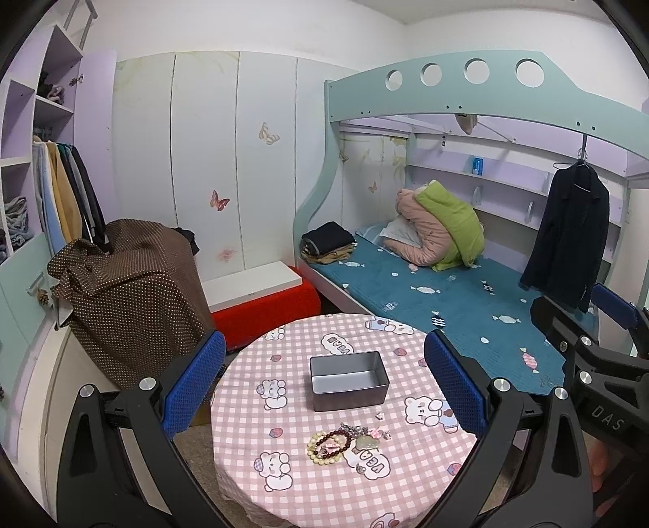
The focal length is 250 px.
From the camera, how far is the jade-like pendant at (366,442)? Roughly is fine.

It's roughly 1 foot from the lens.

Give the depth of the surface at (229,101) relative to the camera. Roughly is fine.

The depth is 4 feet.

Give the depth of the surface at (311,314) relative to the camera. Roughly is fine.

5 feet, roughly.

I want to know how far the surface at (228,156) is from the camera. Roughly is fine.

Depth: 4 feet.

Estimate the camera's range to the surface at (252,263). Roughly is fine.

5 feet, roughly.

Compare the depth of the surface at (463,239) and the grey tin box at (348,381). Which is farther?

The surface at (463,239) is further away.

